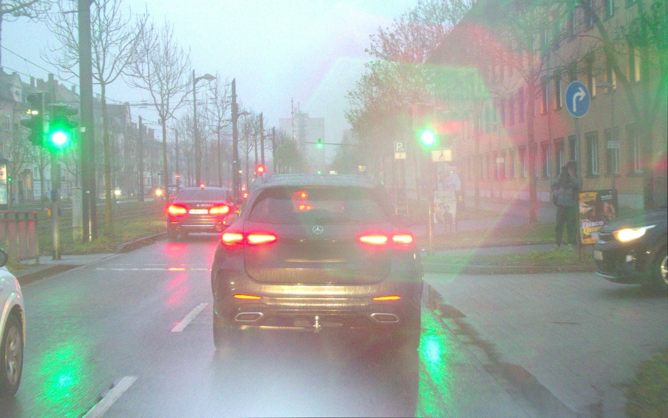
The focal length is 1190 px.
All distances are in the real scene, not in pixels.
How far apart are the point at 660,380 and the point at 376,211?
8.95 ft

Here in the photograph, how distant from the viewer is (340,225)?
31.9ft

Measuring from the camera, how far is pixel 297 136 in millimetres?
9731

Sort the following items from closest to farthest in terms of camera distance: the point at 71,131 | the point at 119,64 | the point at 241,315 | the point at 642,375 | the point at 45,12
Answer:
1. the point at 642,375
2. the point at 241,315
3. the point at 45,12
4. the point at 71,131
5. the point at 119,64

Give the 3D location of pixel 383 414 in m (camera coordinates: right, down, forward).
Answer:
(0.42, 1.68, 9.60)

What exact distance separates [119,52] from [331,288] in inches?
999

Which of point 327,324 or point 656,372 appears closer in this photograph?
point 656,372

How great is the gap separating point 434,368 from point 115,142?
982 inches

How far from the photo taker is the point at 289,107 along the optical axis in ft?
31.9

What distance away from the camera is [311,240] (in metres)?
9.72

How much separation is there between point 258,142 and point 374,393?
220 centimetres

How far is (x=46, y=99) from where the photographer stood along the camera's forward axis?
24.5 m

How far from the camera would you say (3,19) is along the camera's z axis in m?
21.9

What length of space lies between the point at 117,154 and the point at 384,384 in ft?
81.4

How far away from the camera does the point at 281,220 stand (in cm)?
968

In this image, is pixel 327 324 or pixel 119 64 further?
pixel 119 64

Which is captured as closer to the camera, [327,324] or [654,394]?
[654,394]

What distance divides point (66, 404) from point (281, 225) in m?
2.28

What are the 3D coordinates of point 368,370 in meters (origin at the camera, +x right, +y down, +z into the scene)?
(0.30, 1.33, 9.63)

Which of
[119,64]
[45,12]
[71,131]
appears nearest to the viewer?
[45,12]

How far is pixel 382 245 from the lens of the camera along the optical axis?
975 centimetres

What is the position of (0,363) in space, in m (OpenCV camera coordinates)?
(-2.19, 1.04, 7.89)

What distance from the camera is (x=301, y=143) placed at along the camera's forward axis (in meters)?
9.73
